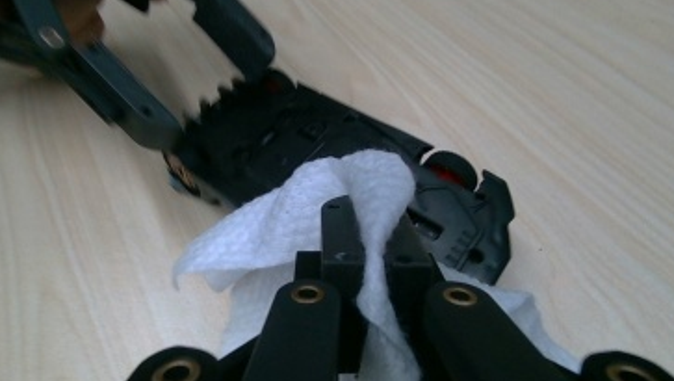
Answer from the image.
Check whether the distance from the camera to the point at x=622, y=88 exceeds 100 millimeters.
yes
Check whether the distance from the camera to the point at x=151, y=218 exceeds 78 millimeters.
yes
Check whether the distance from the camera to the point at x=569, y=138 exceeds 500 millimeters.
no
